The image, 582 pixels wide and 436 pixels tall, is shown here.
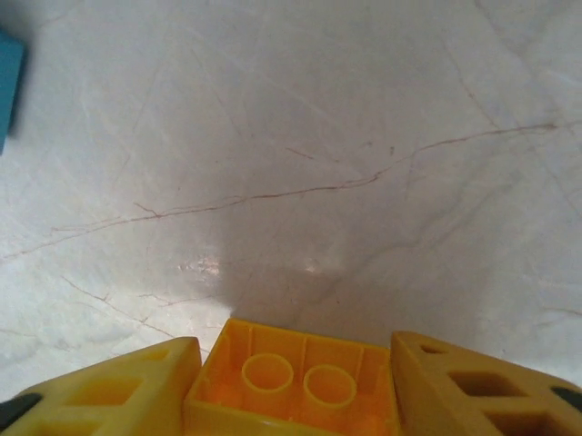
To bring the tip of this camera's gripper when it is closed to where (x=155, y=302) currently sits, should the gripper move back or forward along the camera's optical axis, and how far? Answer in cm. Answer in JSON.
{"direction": "forward", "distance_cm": 1.9}

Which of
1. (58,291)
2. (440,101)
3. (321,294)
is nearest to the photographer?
(440,101)

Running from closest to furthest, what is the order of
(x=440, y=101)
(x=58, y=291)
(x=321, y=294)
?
1. (x=440, y=101)
2. (x=321, y=294)
3. (x=58, y=291)

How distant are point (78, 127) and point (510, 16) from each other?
10.4 centimetres

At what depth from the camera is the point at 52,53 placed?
0.089m

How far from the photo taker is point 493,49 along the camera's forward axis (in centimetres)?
7.0

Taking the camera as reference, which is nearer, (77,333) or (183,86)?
(183,86)

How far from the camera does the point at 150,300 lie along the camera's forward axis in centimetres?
11.2

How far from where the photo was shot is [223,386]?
9.4 cm

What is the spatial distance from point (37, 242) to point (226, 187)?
2.72 inches

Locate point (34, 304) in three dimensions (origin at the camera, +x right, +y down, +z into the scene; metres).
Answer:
(-0.089, 0.030, 0.124)

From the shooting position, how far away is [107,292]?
11.5 cm

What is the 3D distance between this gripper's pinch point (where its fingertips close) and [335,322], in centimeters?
1.6

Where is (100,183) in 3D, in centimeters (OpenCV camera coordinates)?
(-5.3, -1.0, 10.0)

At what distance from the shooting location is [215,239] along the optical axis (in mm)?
99

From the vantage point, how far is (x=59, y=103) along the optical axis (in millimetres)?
94

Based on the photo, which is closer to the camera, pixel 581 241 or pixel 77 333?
pixel 581 241

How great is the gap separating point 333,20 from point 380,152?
0.097 ft

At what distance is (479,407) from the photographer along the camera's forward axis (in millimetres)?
57

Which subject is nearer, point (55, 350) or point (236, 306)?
point (236, 306)

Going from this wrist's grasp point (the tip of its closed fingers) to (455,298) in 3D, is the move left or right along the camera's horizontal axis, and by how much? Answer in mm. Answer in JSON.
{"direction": "right", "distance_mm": 41}

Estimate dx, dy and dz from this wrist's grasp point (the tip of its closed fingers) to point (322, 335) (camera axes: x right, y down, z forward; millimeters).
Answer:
(9, -1, 10)

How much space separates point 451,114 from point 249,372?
7.7 centimetres

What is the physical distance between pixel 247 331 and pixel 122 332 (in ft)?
0.162

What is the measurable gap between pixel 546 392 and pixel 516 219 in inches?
1.44

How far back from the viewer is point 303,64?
0.257ft

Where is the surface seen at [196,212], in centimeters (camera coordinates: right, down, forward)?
(-2.4, -0.2, 9.7)
